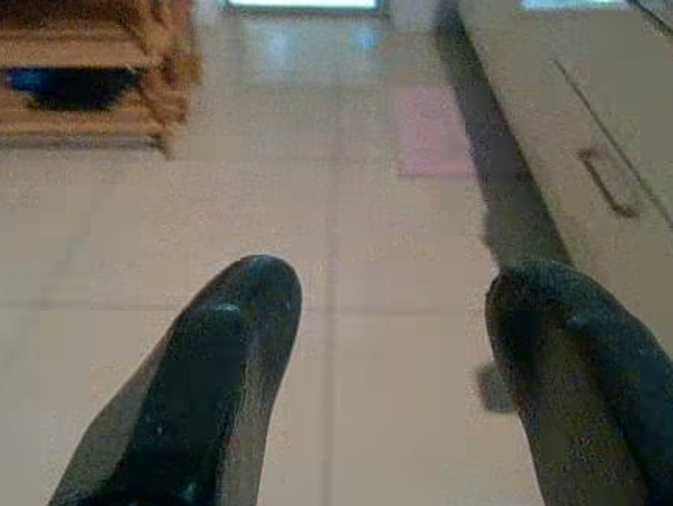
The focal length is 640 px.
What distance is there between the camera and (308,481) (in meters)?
0.89

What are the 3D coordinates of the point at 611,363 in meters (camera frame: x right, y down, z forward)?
(0.030, 0.012, 0.070)

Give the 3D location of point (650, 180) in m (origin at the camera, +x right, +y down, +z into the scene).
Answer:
(0.420, -0.097, 0.842)

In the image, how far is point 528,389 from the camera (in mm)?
90

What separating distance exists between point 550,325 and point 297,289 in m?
0.04

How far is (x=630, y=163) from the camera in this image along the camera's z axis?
90.0 centimetres

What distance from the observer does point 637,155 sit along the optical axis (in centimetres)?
87.3

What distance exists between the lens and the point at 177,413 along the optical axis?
0.06 m

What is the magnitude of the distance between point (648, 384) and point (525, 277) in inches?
1.12

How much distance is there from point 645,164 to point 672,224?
0.10 metres

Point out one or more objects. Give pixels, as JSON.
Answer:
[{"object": "small pink mat", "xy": [433, 131]}]

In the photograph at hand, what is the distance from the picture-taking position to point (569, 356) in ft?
0.25

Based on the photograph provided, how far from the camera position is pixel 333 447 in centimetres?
93.2

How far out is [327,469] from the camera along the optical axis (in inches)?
35.72
